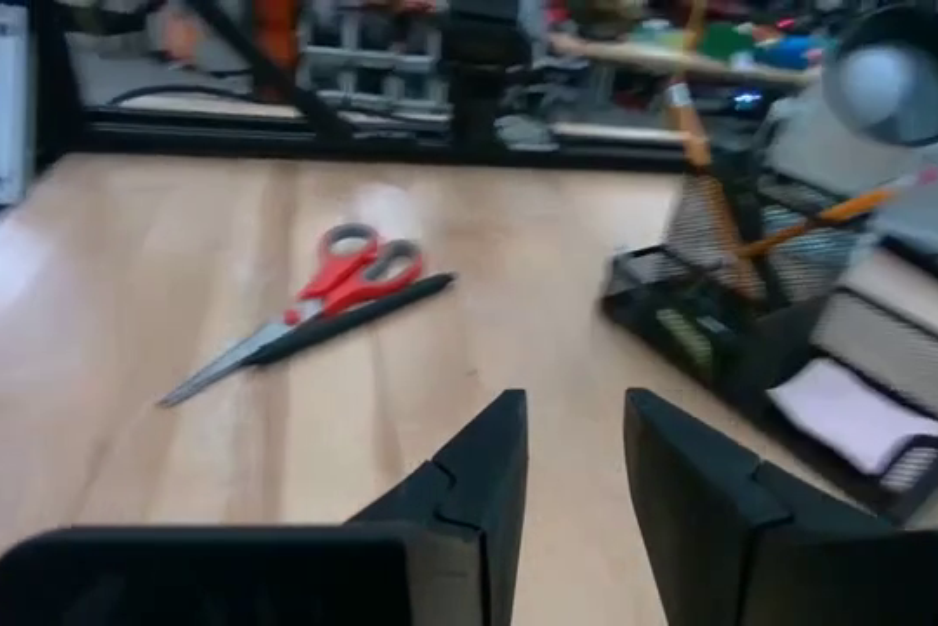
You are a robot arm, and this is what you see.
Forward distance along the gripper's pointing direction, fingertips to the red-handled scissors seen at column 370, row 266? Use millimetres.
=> approx. 253 mm
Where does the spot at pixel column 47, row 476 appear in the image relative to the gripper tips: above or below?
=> below
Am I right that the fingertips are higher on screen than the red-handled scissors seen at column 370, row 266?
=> no
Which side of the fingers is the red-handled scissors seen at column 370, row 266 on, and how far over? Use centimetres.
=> left: 10.7 cm
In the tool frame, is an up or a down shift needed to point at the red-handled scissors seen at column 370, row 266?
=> down
